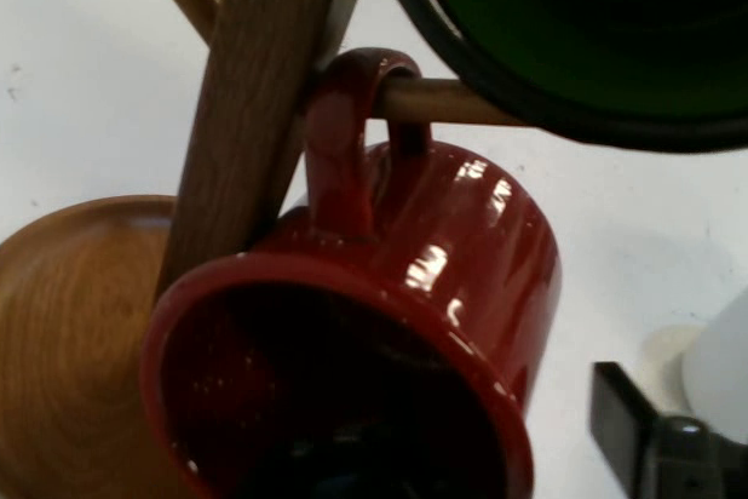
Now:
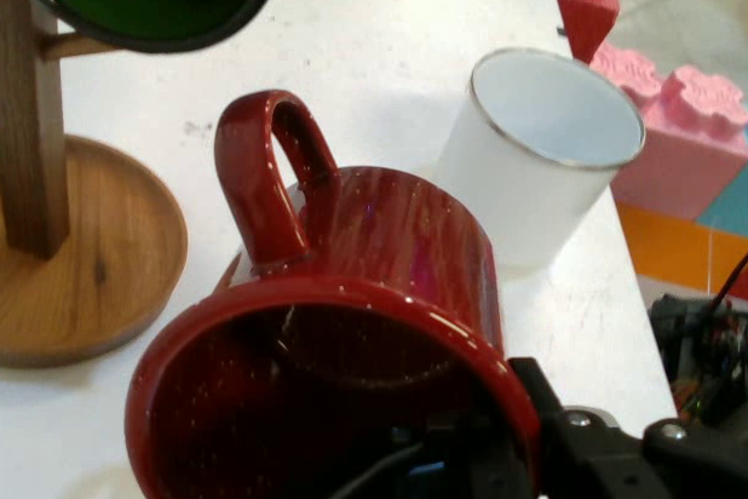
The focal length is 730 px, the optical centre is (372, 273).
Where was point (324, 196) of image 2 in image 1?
moved
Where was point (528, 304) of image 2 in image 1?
out of view
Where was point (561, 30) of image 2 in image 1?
out of view
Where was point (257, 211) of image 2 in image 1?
moved
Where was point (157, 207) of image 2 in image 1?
hidden
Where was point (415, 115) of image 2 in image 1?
[652, 257]
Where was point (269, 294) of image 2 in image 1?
moved
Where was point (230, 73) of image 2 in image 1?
hidden
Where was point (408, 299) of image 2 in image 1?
moved
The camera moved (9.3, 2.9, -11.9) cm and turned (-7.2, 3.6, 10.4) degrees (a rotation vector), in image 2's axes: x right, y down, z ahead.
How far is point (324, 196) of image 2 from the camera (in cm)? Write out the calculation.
Same point in image 1: it moved, so can't triangulate
Depth by eye ~ 17.7 cm
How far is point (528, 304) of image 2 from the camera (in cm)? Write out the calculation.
Same point in image 1: out of view, so can't triangulate
Depth by eye ~ 45.8 cm
